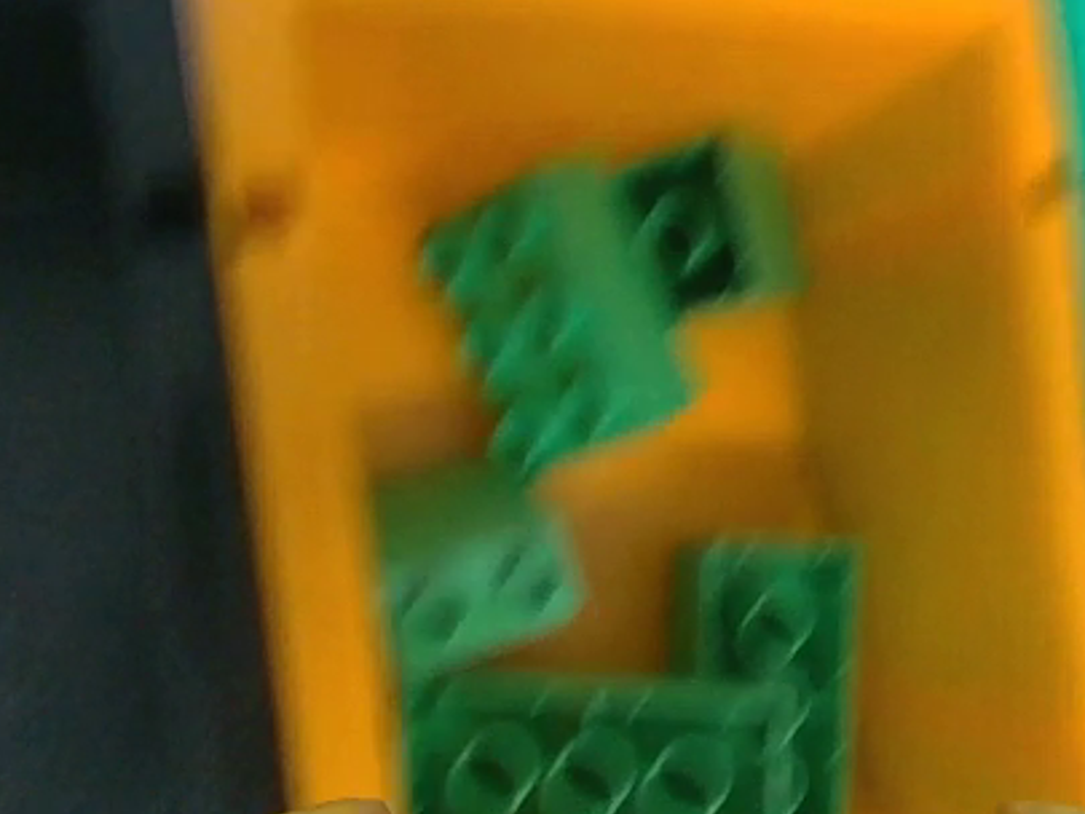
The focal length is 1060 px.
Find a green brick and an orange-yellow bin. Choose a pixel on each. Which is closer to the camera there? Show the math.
Green brick: at (478, 566), depth ≈ 17.0 cm
Orange-yellow bin: at (395, 68), depth ≈ 14.4 cm
Depths: 14.4 < 17.0
Answer: orange-yellow bin
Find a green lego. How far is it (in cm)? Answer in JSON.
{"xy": [537, 772], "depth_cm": 17.3}
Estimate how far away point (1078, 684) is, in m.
0.161
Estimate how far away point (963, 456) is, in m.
0.177
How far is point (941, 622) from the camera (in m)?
0.189
